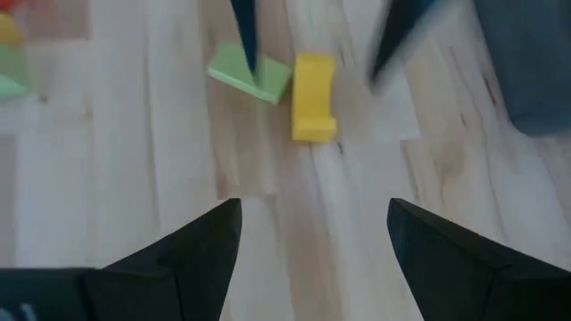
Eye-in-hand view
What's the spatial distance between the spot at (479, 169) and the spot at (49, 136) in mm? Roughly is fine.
346 millimetres

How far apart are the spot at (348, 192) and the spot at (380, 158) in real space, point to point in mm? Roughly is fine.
40 millimetres

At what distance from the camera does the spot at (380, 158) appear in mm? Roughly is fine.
239 millimetres

